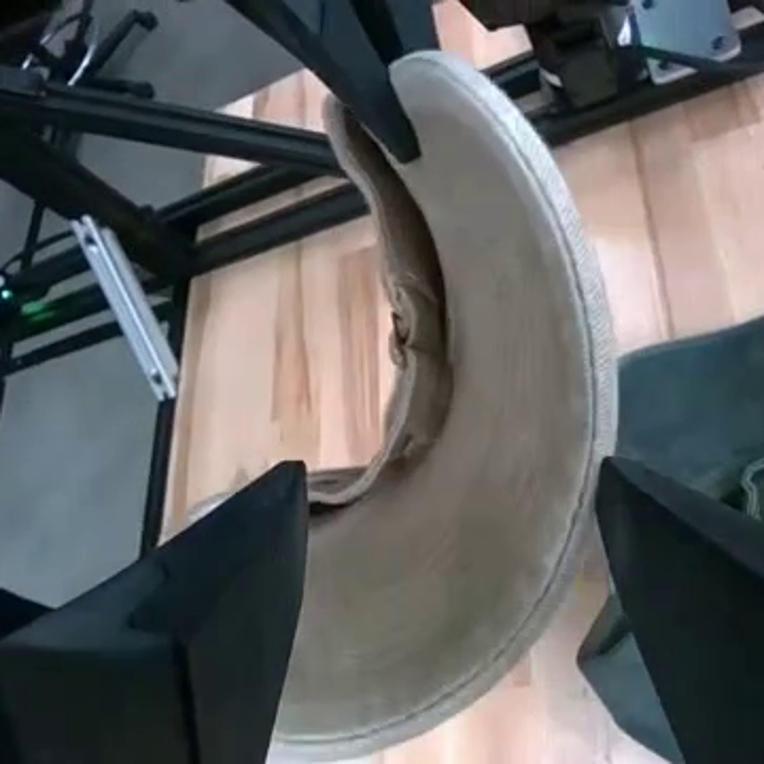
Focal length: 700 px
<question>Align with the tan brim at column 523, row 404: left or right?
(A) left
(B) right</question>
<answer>B</answer>
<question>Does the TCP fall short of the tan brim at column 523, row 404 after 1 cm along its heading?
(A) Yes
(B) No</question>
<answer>A</answer>
